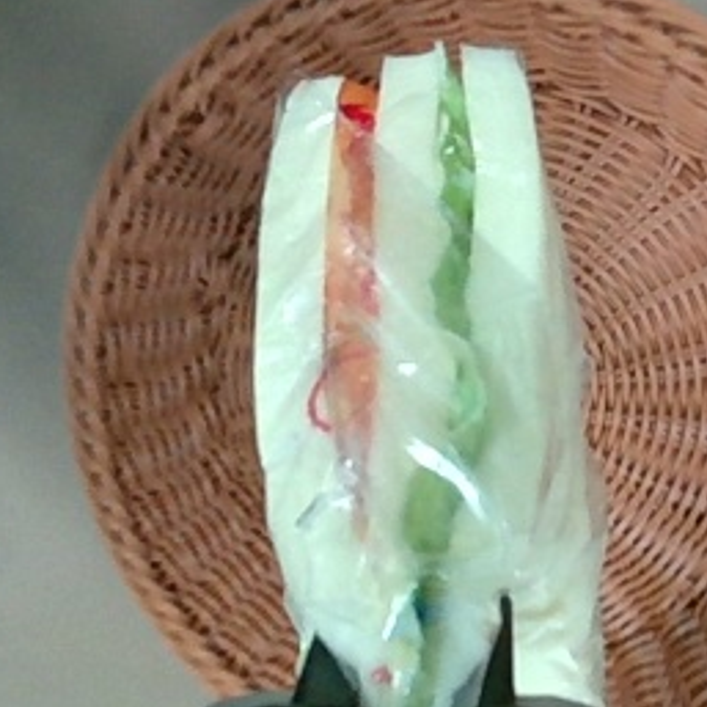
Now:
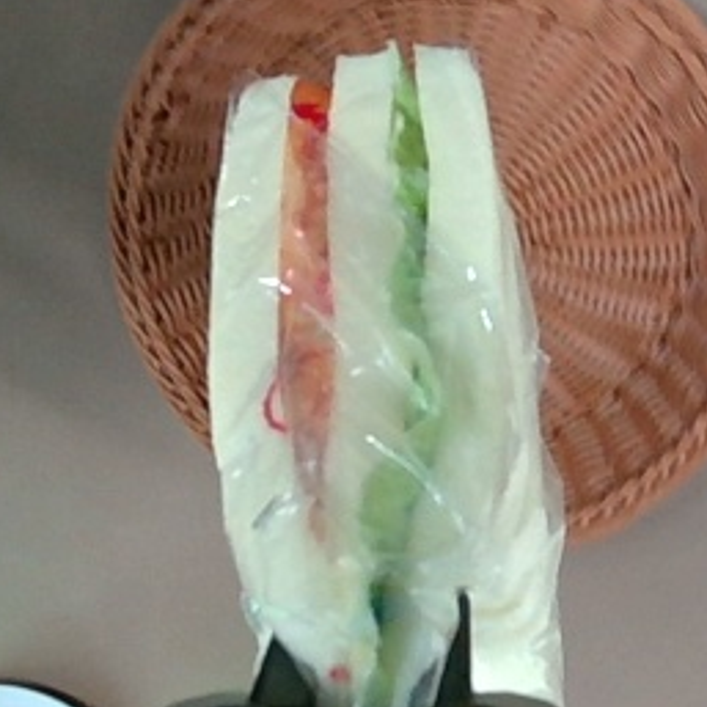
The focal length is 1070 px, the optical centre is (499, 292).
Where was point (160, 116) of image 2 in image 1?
[192, 119]
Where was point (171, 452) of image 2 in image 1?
[71, 501]
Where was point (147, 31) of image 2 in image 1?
[223, 18]
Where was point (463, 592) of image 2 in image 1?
moved
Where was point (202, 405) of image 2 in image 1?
[111, 473]
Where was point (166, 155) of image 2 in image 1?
[183, 166]
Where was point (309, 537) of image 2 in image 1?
moved
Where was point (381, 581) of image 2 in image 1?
moved
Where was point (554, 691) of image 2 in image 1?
moved
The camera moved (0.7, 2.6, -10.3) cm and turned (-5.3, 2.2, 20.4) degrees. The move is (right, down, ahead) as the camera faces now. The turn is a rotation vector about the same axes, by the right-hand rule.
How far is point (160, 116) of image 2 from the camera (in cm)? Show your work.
Match in image 1: (192, 119)
Lens distortion: small
Without the rotation = (192, 119) rotated by (5.3, -2.2, -20.4) degrees = (83, 144)
Parallax in x = 83 − 160 = -77 px
Pixels from centre = 83 − 499 = -416 px
Depth = (focal length × move right − pixels from centre × move ahead) ÷ parallax = (1070 × 0.7 − (-416) × (-10.3)) ÷ (-77) = (749 − 4284.8) ÷ (-77) = -3535.8 ÷ (-77) = 45.9 cm
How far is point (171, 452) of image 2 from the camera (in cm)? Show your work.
Match in image 1: (71, 501)
Lens distortion: small
Without the rotation = (71, 501) rotated by (5.3, -2.2, -20.4) degrees = (115, 546)
Parallax in y = 546 − 452 = 94 px
Pixels from centre = 546 − 292 = 254 px
Depth = (focal length × move down − pixels from centre × move ahead) ÷ parallax = (1070 × 2.6 − 254 × (-10.3)) ÷ 94 = (2782 − (-2616.2)) ÷ 94 = 5398.2 ÷ 94 = 57.4 cm
